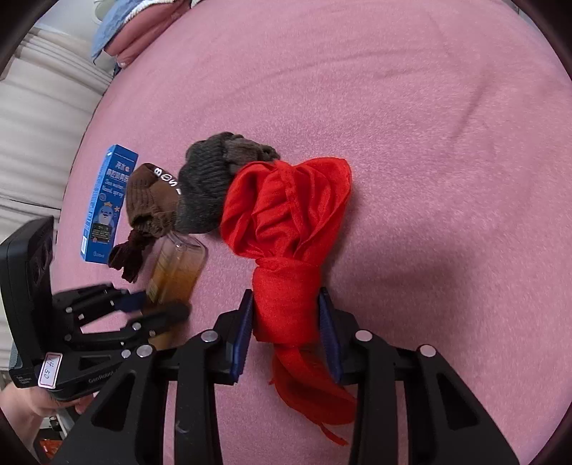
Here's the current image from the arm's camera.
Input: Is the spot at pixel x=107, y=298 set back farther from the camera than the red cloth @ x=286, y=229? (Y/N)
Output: Y
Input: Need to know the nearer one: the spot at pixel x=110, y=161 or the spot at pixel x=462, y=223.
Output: The spot at pixel x=462, y=223
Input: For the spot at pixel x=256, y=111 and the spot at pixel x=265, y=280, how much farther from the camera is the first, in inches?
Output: 2.4 inches
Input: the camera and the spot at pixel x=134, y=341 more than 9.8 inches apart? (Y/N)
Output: N
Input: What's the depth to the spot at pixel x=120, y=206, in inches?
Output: 9.9 inches
